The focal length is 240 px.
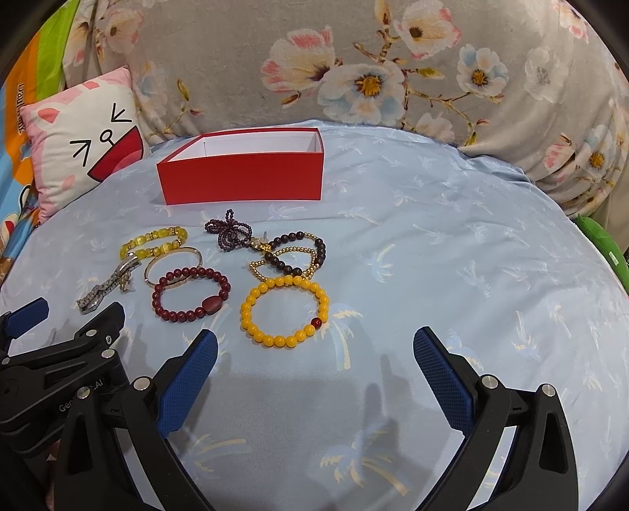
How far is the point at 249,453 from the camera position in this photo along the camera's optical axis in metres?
0.099

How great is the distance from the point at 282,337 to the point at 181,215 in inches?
8.98

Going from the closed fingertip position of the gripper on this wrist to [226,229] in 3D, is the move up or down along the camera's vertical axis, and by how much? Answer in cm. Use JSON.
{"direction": "up", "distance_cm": 7.3}

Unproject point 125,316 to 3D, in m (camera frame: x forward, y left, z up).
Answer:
(0.159, 0.163, -0.045)

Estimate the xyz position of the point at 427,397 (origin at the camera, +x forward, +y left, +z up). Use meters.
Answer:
(0.127, -0.071, -0.085)

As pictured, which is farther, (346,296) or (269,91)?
(269,91)

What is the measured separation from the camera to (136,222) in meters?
0.268

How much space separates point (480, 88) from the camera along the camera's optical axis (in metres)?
0.409

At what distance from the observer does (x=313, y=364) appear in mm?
146

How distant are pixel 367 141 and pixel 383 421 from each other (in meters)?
0.533

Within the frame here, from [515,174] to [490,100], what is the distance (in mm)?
238

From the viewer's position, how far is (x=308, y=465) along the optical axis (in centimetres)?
9.7

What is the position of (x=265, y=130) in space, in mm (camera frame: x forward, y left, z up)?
(408, 96, 255)

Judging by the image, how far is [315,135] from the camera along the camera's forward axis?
0.416 m

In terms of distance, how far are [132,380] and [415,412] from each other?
0.619 feet

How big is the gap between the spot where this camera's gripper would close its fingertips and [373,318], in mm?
62

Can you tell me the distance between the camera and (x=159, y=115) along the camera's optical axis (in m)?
0.505

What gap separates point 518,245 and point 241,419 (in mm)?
401

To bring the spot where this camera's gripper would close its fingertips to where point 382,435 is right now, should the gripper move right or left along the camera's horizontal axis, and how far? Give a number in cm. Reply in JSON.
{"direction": "right", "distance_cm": 3.7}

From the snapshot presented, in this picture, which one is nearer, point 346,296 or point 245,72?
point 346,296

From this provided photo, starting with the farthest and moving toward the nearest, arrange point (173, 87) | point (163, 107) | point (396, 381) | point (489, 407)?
point (163, 107) → point (173, 87) → point (396, 381) → point (489, 407)

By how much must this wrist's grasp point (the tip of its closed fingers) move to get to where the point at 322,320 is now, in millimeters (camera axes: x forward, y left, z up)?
(39, -3, -3)

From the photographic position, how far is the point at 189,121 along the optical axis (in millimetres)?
533

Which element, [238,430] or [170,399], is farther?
[238,430]

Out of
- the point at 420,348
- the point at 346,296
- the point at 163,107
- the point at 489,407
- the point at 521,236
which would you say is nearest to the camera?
the point at 489,407

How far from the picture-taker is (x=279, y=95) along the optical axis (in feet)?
1.662

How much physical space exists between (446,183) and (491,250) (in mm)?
220
